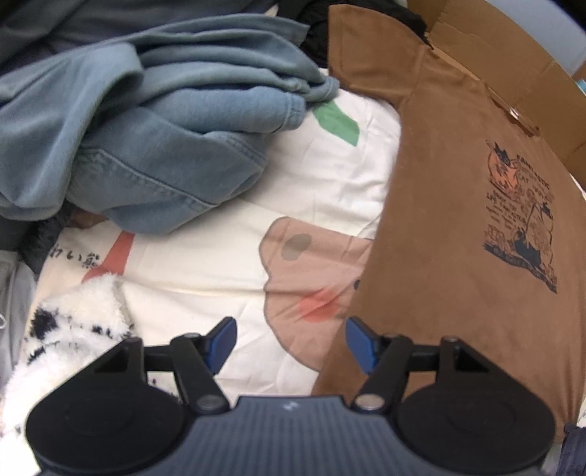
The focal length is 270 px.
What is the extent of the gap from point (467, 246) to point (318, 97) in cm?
26.0

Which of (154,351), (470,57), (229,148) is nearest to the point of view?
(154,351)

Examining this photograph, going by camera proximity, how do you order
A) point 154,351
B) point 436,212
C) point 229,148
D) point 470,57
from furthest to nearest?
point 470,57 > point 436,212 > point 229,148 > point 154,351

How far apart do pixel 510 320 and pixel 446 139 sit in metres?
0.274

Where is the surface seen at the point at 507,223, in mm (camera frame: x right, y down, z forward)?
(313, -46, 305)

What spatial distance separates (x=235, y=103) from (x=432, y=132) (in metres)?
0.291

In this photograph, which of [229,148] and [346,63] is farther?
[346,63]

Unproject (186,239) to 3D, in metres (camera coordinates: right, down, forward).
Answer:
(-0.107, -0.015, 0.254)

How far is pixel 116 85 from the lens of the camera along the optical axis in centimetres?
12.8

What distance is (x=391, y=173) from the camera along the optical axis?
301 mm

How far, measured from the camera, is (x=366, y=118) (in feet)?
1.024

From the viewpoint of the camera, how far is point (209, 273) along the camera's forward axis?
0.810 feet

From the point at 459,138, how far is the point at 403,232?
21.8 cm

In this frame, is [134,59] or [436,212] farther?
[436,212]

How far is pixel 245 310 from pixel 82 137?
0.201 metres

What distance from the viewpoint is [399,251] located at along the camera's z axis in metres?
0.273

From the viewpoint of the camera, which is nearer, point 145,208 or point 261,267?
point 145,208

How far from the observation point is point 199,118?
0.593 ft

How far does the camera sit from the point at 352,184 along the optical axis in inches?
11.27

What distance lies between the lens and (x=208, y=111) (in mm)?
181

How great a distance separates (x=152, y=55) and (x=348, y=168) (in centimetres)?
24.2

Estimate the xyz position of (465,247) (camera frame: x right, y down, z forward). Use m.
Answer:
(0.212, -0.009, 0.286)

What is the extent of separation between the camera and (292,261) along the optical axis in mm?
260
